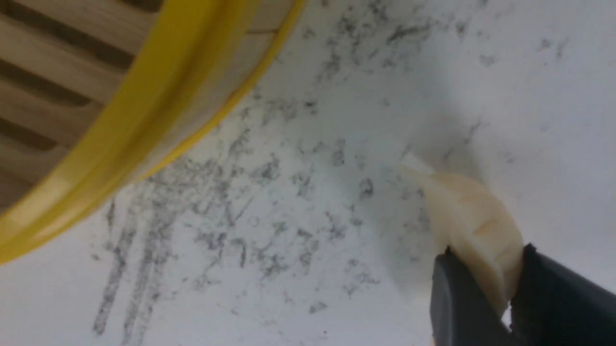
viewer distance to point (192, 146) - 13.3 cm.
deeper object, the cream-white dumpling seen at (468, 216) vs point (468, 300) - The cream-white dumpling seen at (468, 216).
depth to point (532, 192) - 12.8 cm.
